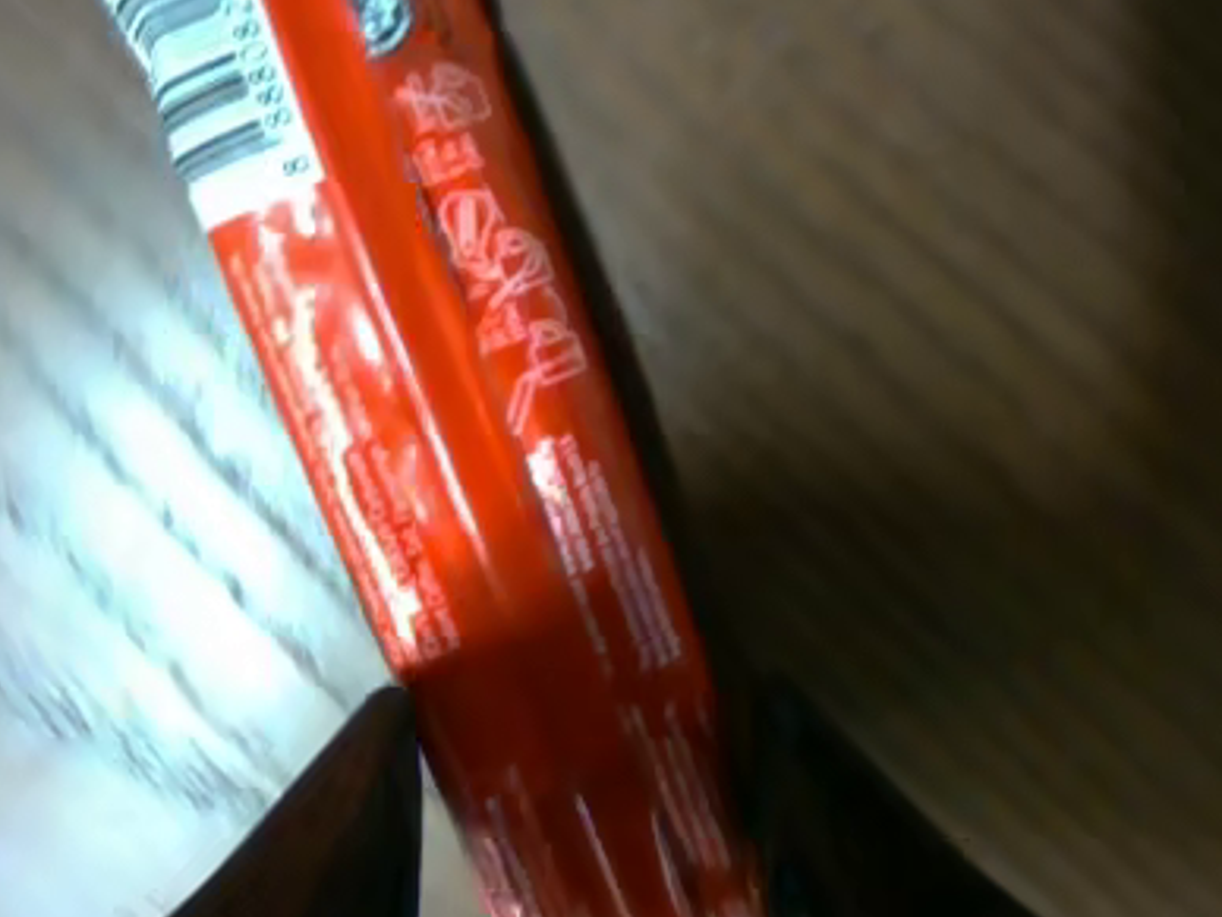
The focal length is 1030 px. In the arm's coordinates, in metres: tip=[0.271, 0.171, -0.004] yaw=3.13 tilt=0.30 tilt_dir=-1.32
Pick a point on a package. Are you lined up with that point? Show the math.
Package: pixel (348, 143)
Where the gripper would land: (555, 768)
Gap right in the image ≈ -0.017 m
Gap up in the image ≈ 0.056 m
Image right, in the arm's axes = (cos(yaw), sin(yaw)) = (cos(3.13), sin(3.13)) = (-1.000, 0.012)
Image up, in the arm's axes = (-sin(yaw), cos(yaw)) = (-0.012, -1.000)
Move = gap right × image right + gap up × image up = -0.017 × (-1.000, 0.012) + 0.056 × (-0.012, -1.000) = (0.016, -0.056) m
Goal = tip + move = (0.271, 0.171) + (0.016, -0.056) = (0.287, 0.115) m
Length of the move = √(0.016² + (-0.056)²) = 0.058 m
Lined up (within 0.02 m)? 0.058 ≥ 0.02, so no
